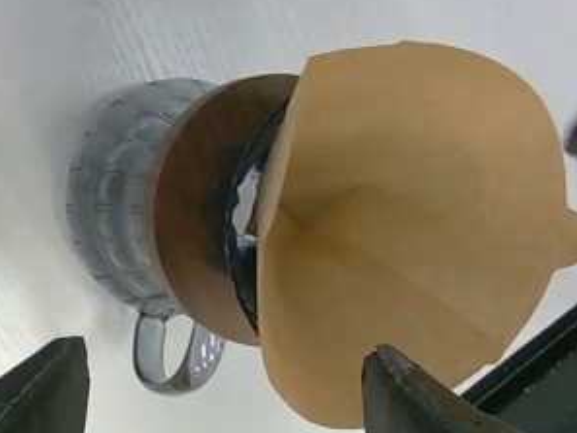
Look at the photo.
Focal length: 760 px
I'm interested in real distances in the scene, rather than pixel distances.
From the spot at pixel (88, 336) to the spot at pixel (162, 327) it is thirty-seven millimetres.
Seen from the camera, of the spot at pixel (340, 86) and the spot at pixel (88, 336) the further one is the spot at pixel (88, 336).
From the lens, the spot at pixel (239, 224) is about two hundred fifteen millimetres away.
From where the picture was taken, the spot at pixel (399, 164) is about two hundred fifty-one millimetres away.
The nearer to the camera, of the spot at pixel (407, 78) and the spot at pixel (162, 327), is the spot at pixel (407, 78).
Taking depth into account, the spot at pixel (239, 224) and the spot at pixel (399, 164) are sixty-four millimetres apart.
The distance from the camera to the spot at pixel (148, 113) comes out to three hundred twenty-two millimetres.
